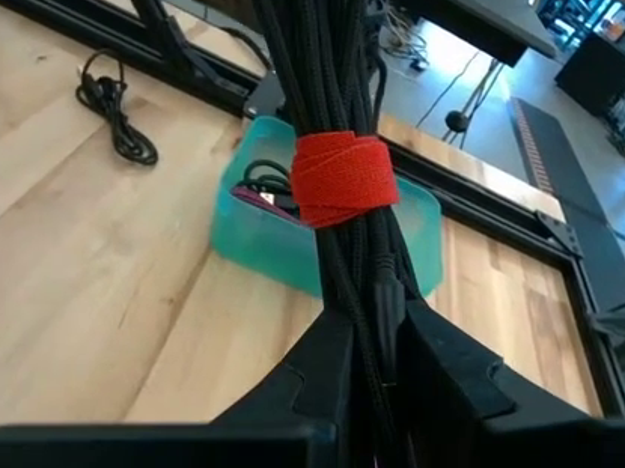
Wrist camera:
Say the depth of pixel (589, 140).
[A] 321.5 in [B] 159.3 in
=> B
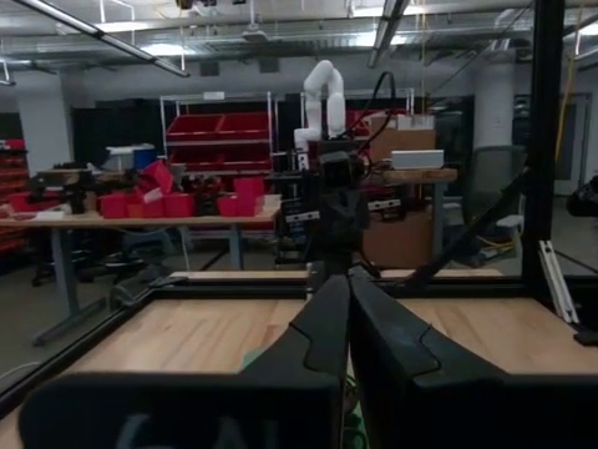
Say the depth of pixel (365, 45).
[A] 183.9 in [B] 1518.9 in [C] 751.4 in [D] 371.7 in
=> A
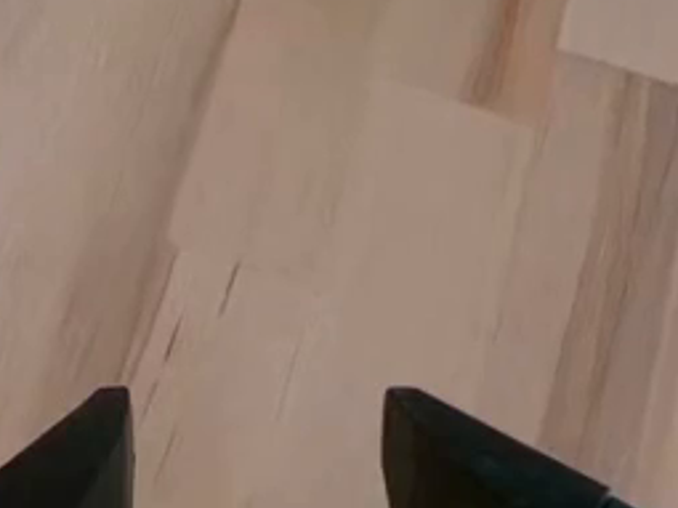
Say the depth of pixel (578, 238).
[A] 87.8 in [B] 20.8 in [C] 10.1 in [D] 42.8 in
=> C
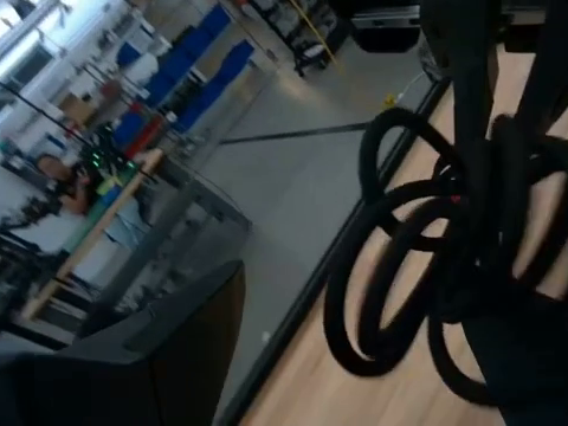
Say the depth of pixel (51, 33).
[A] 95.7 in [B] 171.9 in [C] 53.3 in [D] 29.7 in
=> B
